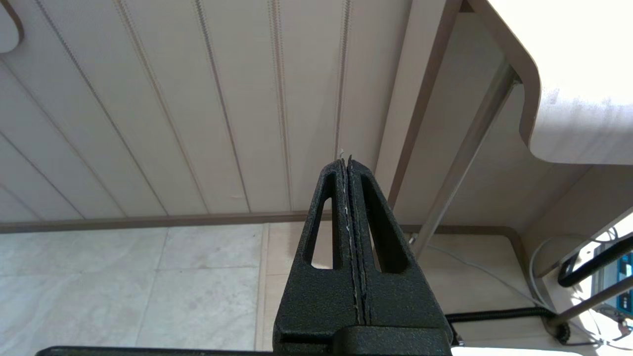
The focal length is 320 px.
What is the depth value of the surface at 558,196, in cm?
84.9cm
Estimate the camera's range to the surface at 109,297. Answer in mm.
910mm
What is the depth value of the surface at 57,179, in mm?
884mm
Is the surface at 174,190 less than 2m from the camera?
yes
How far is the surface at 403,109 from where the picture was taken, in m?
0.579m
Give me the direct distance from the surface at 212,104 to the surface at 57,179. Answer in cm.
54.0cm
